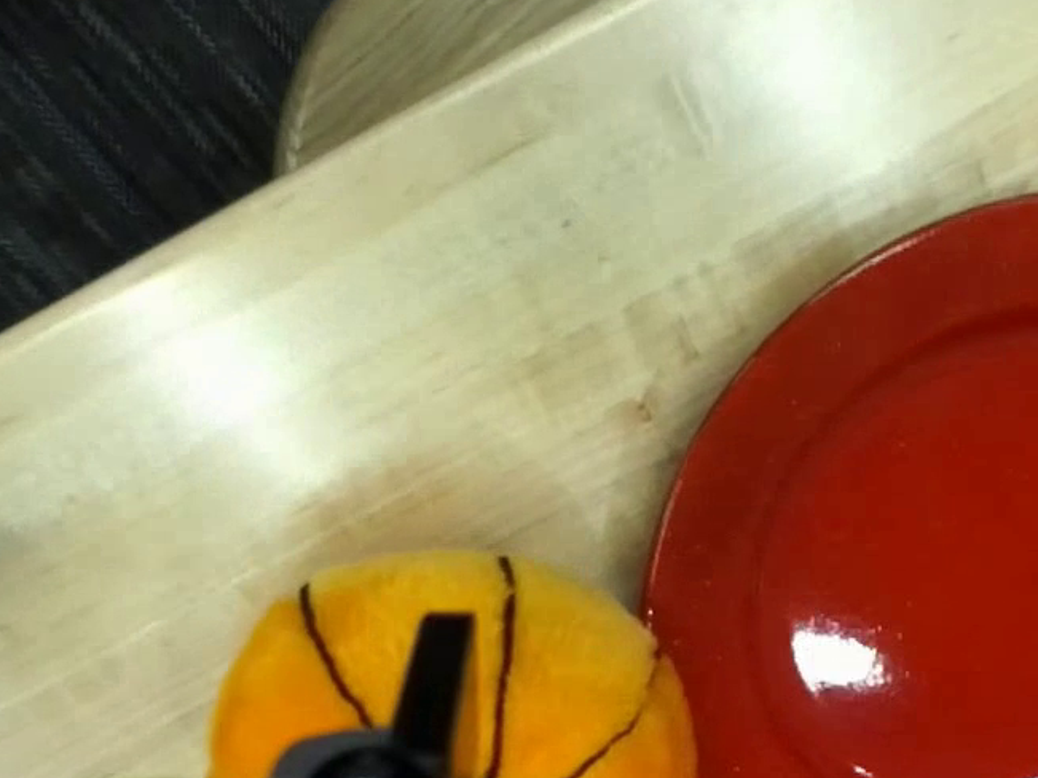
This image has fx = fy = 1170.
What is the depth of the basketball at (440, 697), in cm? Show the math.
Actual size: about 12.5 cm
Opposite edges: (237, 654), (694, 751)
Apparent size = sqrt((694 - 237)^2 + (751 - 654)^2) = 467 px
Depth = focal length * actual size / apparent size = 1170 * 12.5 / 467 = 31.3 cm
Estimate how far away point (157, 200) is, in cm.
130.8
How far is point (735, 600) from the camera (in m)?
0.373
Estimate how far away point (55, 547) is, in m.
0.354
